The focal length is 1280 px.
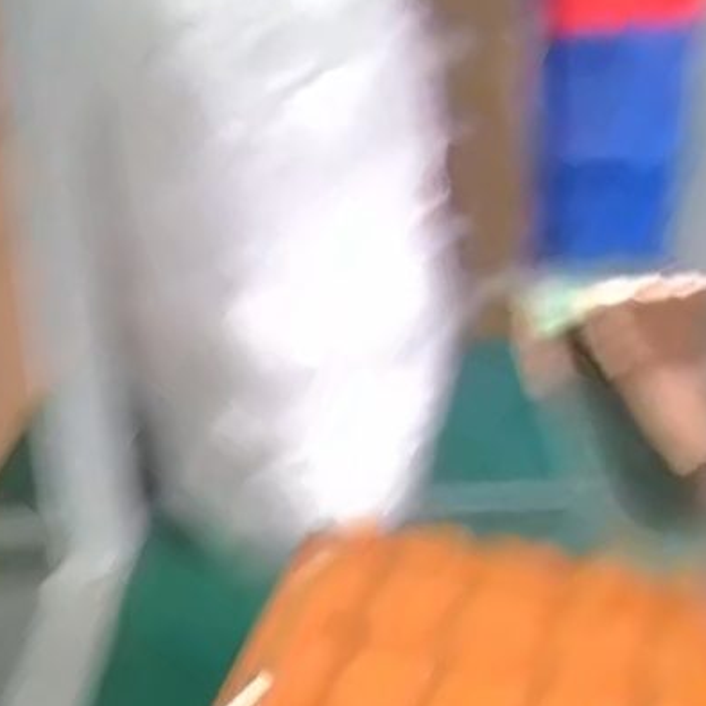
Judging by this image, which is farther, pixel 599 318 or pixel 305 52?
pixel 599 318

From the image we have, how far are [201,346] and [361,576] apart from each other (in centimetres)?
21.1

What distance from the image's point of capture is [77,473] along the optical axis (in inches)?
31.06

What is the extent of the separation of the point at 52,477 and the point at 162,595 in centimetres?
10.7

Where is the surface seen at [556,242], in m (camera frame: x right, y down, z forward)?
(0.403, -0.220, 2.568)

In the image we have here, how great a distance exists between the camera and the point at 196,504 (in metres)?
0.790

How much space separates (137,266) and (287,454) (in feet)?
0.479

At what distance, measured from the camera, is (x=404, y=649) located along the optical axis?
0.526m

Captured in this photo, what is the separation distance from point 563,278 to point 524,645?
2262 millimetres

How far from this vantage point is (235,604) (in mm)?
790

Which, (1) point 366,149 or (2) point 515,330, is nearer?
(1) point 366,149

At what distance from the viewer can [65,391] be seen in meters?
0.767

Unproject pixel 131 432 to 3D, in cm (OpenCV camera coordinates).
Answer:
(-13.4, 4.9, 77.2)

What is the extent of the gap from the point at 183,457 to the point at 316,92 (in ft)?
0.770

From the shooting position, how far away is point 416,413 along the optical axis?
840mm

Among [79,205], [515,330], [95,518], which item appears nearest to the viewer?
[79,205]

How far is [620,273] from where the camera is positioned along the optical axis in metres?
2.756

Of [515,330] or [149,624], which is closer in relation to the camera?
[149,624]

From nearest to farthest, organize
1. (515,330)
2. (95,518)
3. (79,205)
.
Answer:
(79,205), (95,518), (515,330)

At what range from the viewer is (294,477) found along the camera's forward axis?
2.543ft

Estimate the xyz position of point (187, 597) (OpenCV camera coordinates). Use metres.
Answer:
(-0.100, 0.147, 0.770)

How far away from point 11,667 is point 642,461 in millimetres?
1679

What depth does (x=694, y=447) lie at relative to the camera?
90.91 inches
